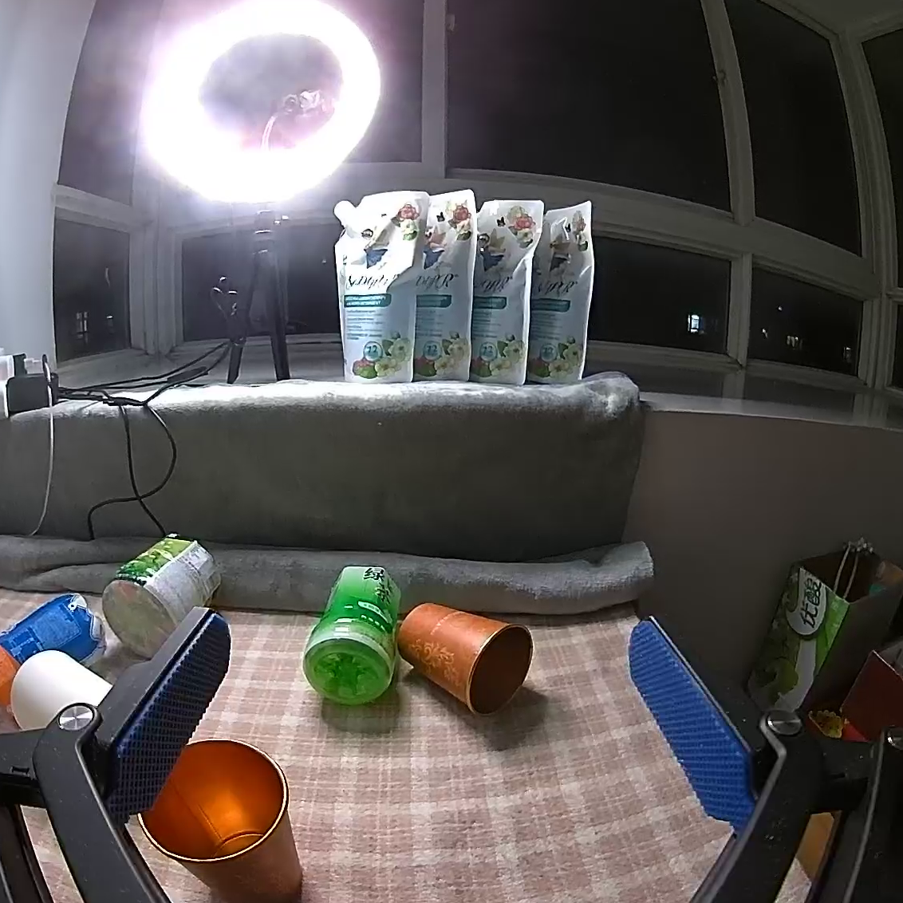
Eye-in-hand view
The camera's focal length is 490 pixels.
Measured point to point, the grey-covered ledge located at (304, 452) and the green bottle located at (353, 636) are 0.192 metres apart.
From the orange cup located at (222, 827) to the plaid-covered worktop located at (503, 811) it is 0.163 metres.
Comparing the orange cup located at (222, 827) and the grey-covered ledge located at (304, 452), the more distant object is the grey-covered ledge.
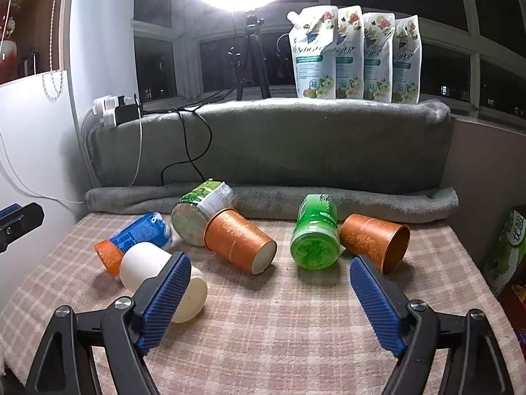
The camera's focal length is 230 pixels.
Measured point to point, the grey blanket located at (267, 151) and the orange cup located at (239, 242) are 0.187 metres apart.
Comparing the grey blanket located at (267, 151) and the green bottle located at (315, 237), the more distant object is the grey blanket.
